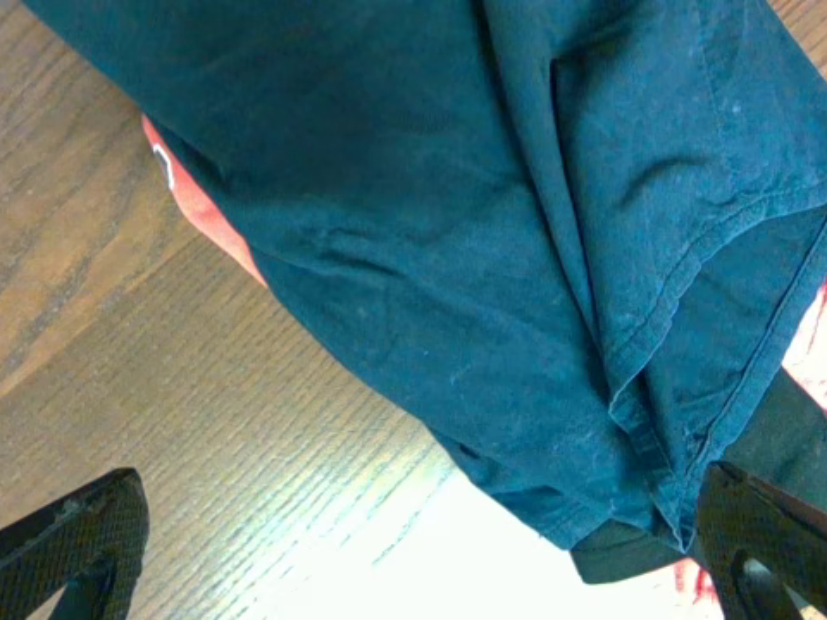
The navy cloth garment at <543, 186> is positioned to the gripper's right.
Depth-wise, along the approach, the navy cloth garment at <543, 186> lies in front of the fingers by 143 millimeters.
